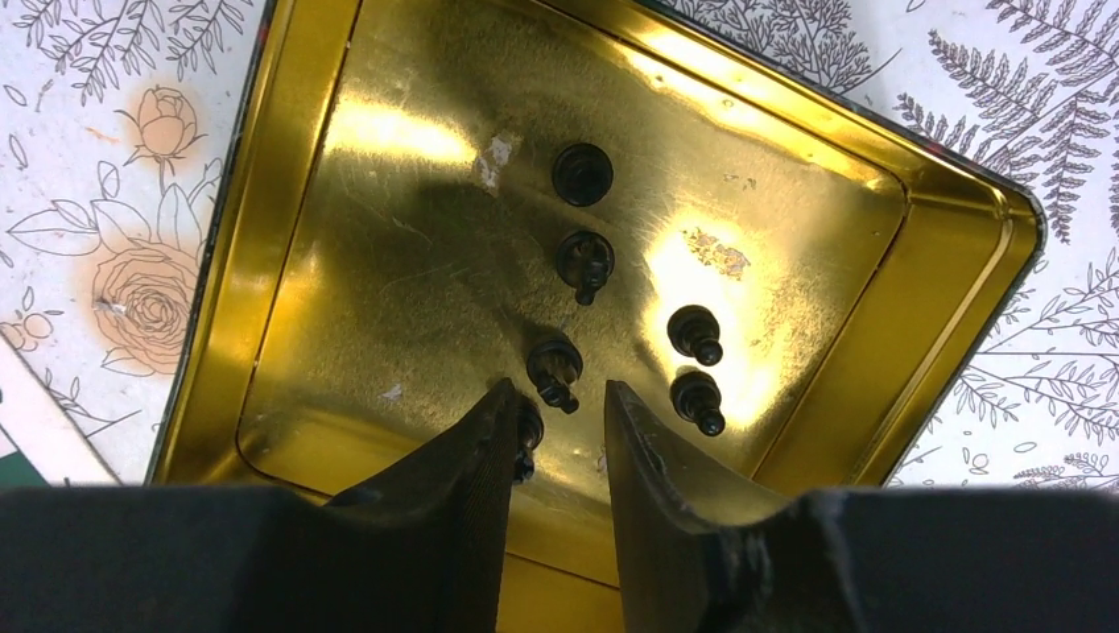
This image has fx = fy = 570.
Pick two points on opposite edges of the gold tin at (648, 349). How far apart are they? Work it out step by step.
Real span ≈ 17.0 cm
Endpoints: (232, 173), (899, 456)
Apparent span = √((899 − 232)² + (456 − 173)²) = 725 px
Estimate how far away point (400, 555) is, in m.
0.05
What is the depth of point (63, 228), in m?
0.17
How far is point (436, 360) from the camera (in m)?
0.18
